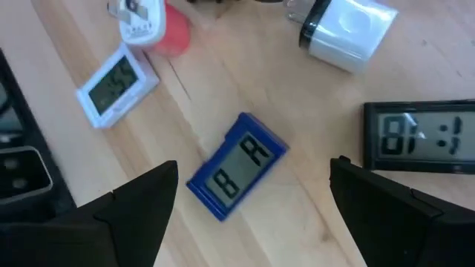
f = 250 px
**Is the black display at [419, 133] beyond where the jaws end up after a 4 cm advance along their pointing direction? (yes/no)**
no

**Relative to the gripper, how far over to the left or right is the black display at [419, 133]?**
right 8.0 cm

